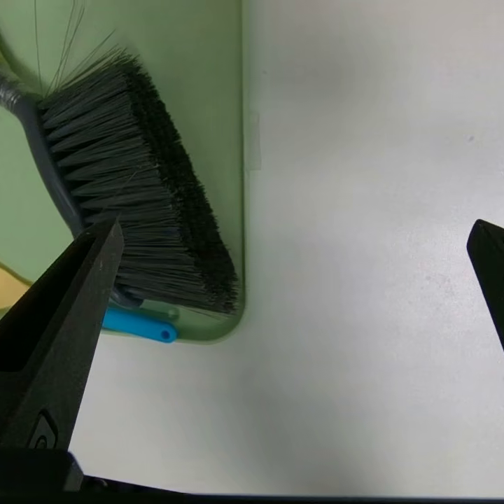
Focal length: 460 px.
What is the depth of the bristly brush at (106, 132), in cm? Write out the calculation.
Physical span ≈ 7.9 cm
Endpoints: (41, 177), (159, 96)
Apparent span = √((159 − 41)² + (177 − 96)²) = 143 px
Distance from the camera = focal length × physical span ÷ apparent span = 460 × 7.9 ÷ 143 = 25.4 cm
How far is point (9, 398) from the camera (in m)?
0.072
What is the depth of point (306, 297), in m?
0.286
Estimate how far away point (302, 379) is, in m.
0.302
